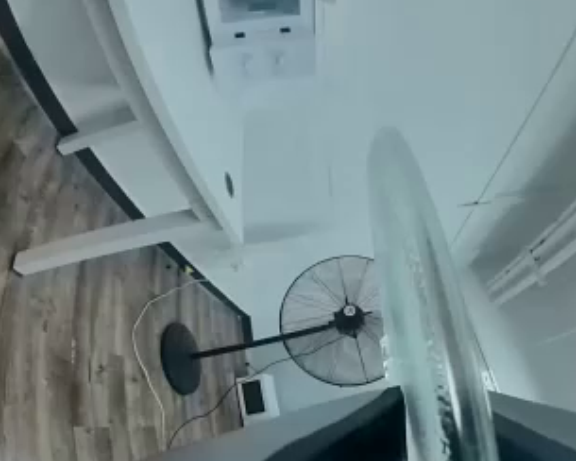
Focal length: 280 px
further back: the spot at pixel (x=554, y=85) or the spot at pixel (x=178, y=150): spot at pixel (x=554, y=85)
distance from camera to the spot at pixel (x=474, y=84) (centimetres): 97.8
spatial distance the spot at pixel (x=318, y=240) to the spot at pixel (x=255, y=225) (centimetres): 44.5
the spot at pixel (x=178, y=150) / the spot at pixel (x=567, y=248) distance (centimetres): 232.0
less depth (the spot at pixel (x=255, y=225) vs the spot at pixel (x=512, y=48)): spot at pixel (x=512, y=48)
